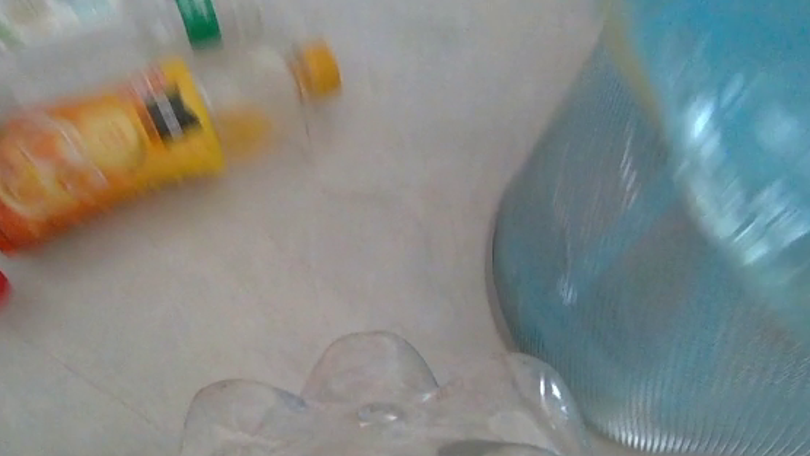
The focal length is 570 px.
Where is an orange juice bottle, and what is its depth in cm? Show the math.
Position in the image: (29, 174)
Edge pixels: (125, 82), (160, 184)
Apparent size = √((160 - 125)² + (184 - 82)²) = 108 px
Real size ≈ 5.2 cm
Distance from the camera = focal length · real size / apparent size = 570 · 5.2 / 108 = 27.4 cm
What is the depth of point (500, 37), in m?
0.395
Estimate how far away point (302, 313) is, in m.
0.329
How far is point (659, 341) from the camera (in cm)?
19.2
